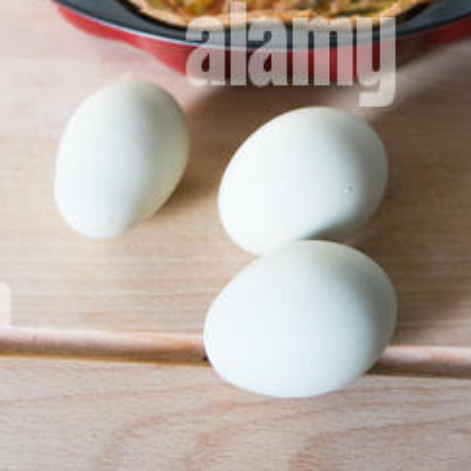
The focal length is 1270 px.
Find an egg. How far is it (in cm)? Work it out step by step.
Pixel: (301, 320)
Edge pixels: (206, 353), (392, 287)
Size in pixels = √((392 - 206)² + (353 - 287)²) = 197 px
Real size ≈ 5.9 cm
Depth = focal length · real size / size in pixels = 1270 · 5.9 / 197 = 38.0 cm
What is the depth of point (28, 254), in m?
0.434
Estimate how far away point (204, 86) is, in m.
0.495
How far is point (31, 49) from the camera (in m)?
0.512
